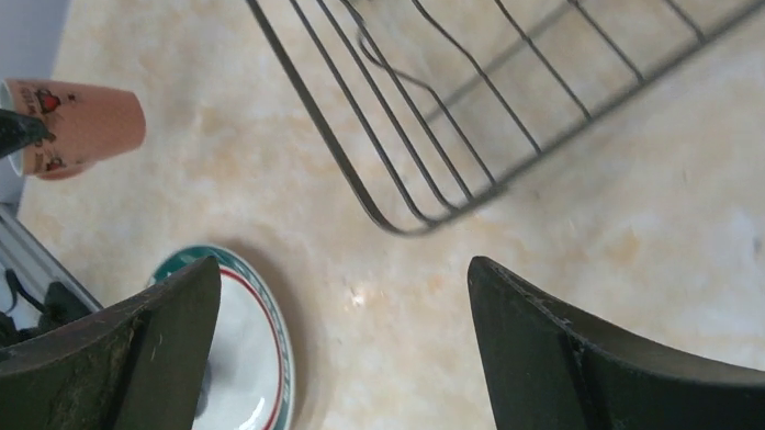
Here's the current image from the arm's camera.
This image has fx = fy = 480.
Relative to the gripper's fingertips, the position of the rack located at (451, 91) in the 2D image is higher.
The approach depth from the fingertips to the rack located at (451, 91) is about 0.177 m.
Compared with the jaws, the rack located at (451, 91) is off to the right.
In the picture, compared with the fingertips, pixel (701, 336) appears lower.
